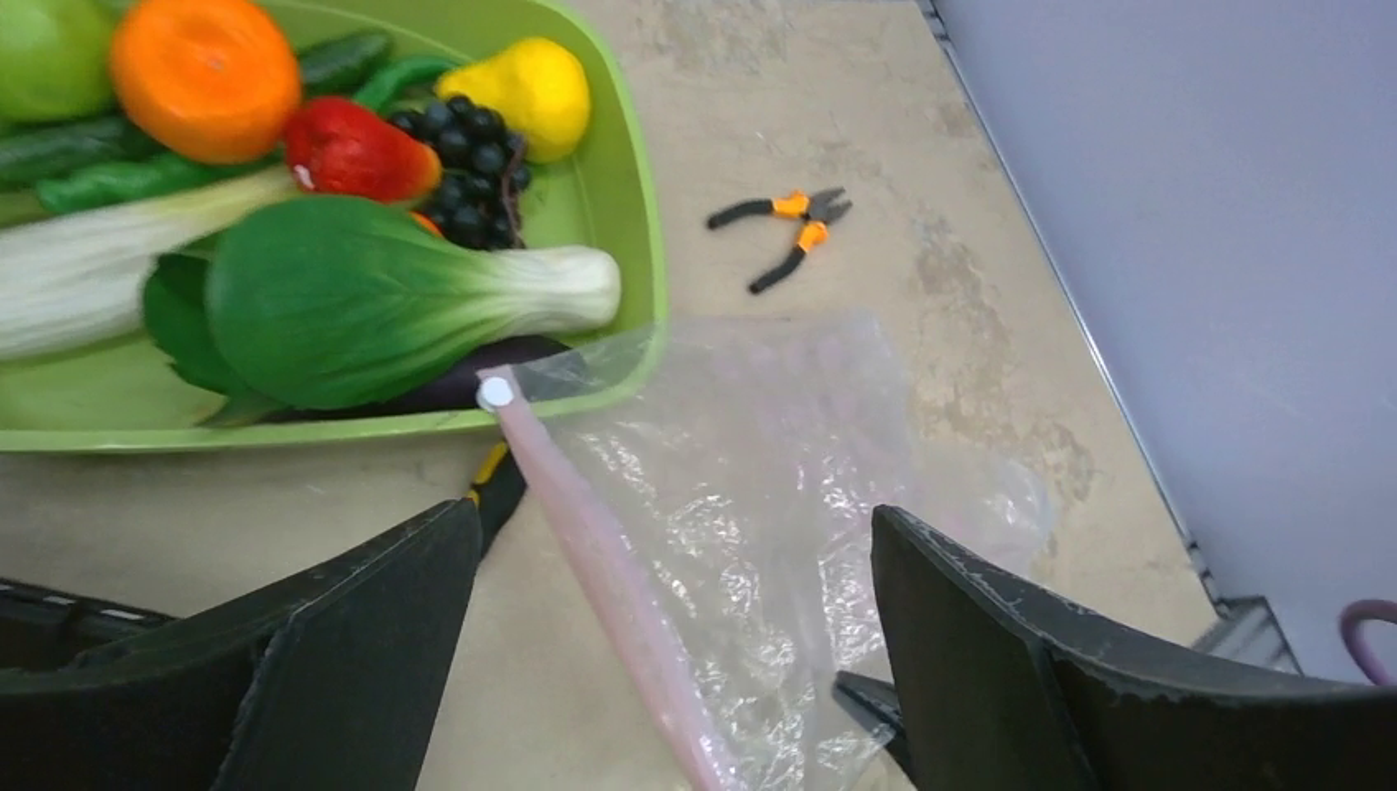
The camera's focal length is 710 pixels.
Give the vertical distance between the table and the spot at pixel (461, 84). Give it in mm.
55 millimeters.
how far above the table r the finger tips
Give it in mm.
290 millimeters.
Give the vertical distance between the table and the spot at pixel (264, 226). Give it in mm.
150 millimeters.
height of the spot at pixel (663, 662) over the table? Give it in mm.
123 millimeters.
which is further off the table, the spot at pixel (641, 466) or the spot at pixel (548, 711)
The spot at pixel (641, 466).
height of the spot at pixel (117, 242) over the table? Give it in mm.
47 millimeters.
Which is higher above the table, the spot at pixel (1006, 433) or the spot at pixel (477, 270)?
The spot at pixel (477, 270).
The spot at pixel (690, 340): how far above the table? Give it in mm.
18 millimeters.
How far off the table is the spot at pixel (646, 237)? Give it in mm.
77 millimeters.
